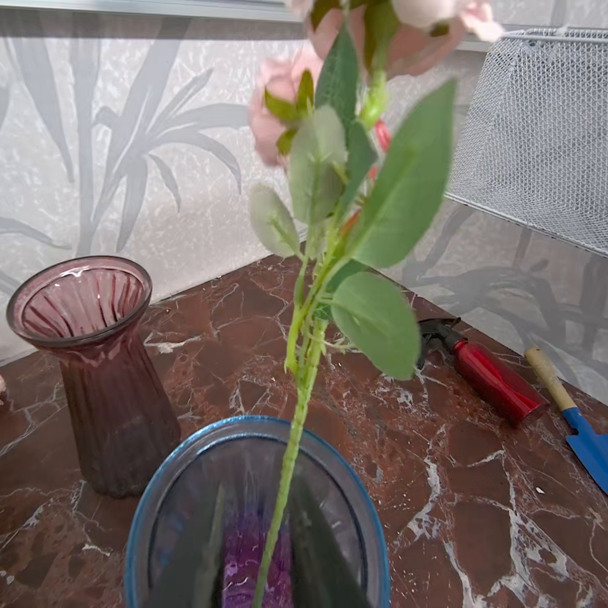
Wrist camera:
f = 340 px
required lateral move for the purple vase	Left.
